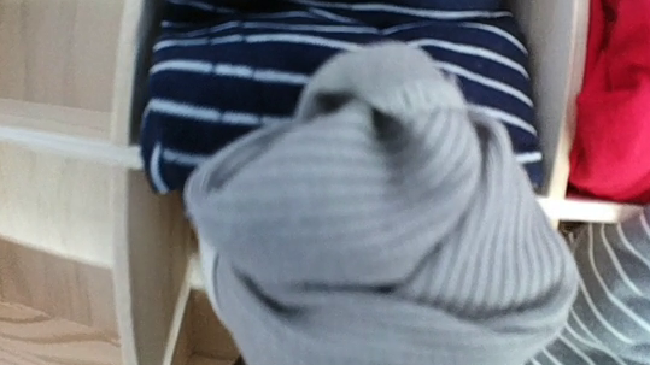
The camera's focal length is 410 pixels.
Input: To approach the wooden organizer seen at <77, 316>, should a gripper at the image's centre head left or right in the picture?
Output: left
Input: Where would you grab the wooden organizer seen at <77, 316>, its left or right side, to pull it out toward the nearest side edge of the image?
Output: left
